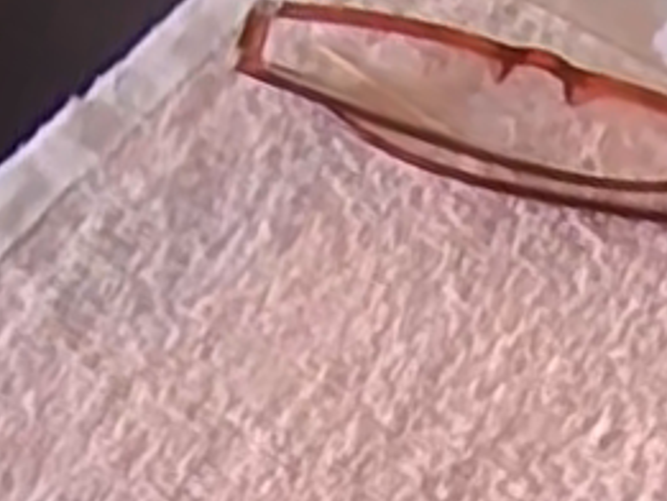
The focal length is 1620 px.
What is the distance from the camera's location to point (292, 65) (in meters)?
0.396

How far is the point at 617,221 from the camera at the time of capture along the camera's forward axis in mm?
371

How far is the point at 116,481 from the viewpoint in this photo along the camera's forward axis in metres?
0.337

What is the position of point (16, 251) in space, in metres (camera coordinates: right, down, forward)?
(-0.071, 0.001, 0.370)

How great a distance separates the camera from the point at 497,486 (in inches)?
13.12

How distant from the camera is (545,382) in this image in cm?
34.7

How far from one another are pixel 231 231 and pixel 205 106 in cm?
3.8

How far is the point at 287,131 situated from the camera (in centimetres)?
38.7

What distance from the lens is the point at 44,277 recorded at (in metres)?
0.366

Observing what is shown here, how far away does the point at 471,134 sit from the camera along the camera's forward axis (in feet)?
1.264

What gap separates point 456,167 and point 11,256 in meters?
0.103

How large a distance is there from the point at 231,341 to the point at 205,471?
3.2cm

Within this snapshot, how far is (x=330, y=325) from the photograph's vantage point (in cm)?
35.7

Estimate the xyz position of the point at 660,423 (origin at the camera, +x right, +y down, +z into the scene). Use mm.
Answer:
(70, 37, 340)

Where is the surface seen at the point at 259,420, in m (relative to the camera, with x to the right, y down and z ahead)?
(-0.016, 0.036, 0.344)

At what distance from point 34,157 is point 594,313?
0.441 feet

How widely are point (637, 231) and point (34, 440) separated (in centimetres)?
14.2
